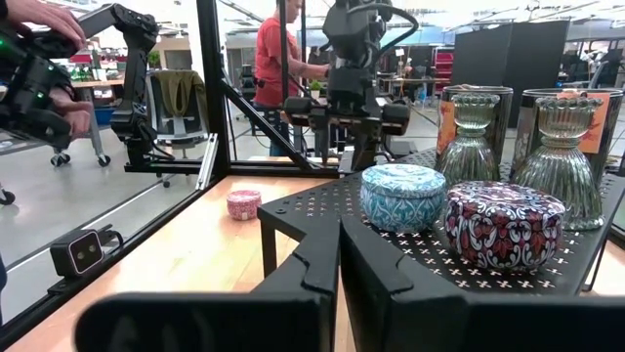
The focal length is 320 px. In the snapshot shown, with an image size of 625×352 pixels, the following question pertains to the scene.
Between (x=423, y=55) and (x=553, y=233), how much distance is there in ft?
12.878

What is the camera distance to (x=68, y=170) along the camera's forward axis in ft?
11.372

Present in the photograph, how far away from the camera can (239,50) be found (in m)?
3.891

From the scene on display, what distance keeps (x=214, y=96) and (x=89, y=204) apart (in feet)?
8.201

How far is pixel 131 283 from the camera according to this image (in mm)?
396

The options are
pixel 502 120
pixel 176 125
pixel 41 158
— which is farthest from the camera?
pixel 41 158

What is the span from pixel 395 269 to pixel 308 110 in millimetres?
436

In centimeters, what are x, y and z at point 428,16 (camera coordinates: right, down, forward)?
(130.8, -179.3, 350.1)

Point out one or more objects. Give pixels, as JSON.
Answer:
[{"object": "red shirt", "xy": [278, 49]}]

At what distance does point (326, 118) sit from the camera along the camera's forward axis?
1.558ft

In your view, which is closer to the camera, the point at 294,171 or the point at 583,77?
the point at 294,171

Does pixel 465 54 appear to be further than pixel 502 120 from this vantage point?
Yes

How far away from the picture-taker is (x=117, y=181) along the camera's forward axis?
3129mm

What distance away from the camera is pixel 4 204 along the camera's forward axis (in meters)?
2.591

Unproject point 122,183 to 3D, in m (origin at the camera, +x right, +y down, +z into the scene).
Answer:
(-1.857, 0.072, 3.065)

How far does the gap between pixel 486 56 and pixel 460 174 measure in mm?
2490

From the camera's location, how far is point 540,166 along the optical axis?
0.779ft

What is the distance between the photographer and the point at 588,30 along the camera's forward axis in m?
3.299
